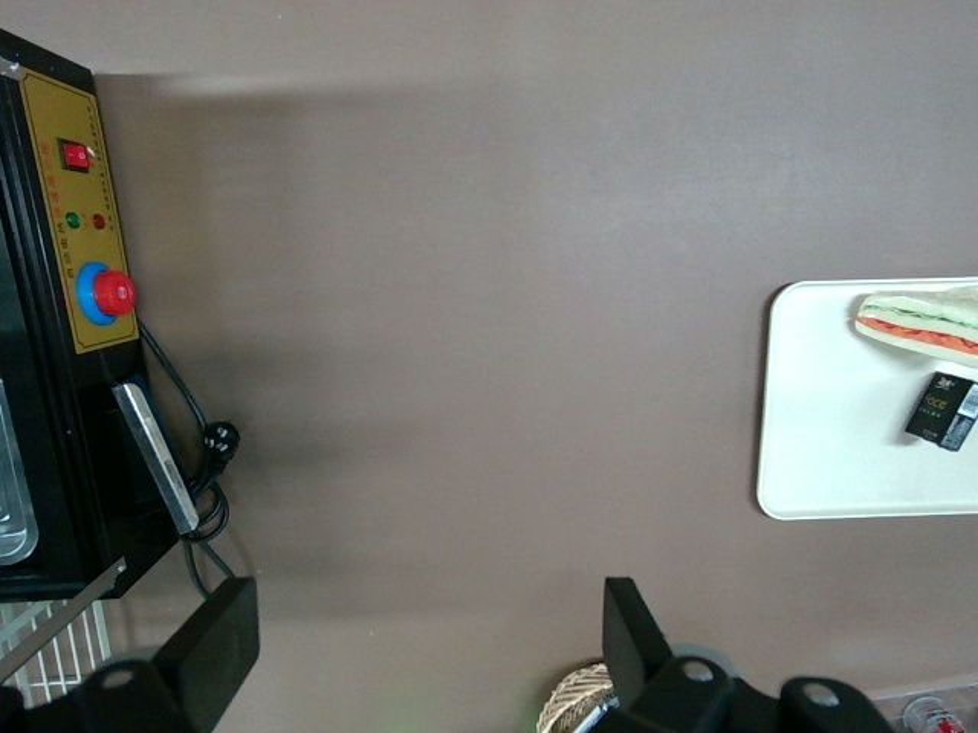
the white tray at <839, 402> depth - 61.9 centimetres.
